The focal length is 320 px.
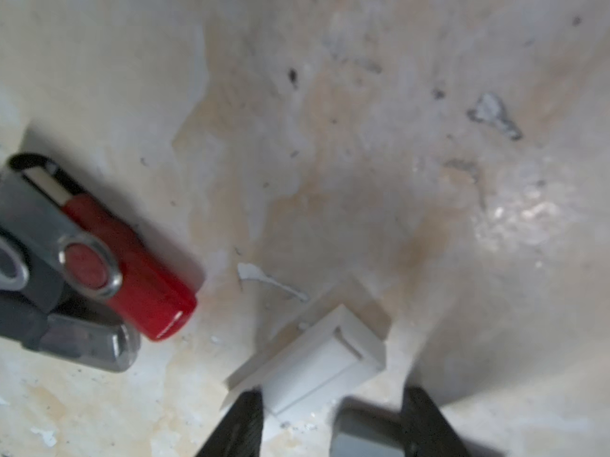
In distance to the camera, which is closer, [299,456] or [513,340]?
[513,340]

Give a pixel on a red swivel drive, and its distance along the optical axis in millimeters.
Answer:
(130, 263), 83 millimeters

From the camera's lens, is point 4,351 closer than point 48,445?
Yes

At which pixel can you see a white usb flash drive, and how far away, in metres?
(310, 356), 0.083 metres

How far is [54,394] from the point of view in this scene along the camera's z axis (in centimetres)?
12.8

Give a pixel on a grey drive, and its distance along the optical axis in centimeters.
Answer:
[369, 445], 9.6 centimeters

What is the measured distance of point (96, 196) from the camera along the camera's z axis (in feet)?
0.283

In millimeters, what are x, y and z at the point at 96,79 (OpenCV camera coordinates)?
(-47, -31, 73)

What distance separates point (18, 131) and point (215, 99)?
56mm

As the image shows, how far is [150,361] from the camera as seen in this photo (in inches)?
4.27

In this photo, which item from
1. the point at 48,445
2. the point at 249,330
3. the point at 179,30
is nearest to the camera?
the point at 179,30

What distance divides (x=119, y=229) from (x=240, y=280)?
0.034m

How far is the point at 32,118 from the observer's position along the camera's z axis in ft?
0.265

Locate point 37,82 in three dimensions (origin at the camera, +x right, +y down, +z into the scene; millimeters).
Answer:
(-63, -32, 77)

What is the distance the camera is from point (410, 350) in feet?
0.278

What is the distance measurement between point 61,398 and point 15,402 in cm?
2.6

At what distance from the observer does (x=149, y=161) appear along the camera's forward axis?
79 mm

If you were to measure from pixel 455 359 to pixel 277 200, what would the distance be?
0.061 meters

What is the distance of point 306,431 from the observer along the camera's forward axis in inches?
4.19

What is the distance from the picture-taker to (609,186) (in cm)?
6.0
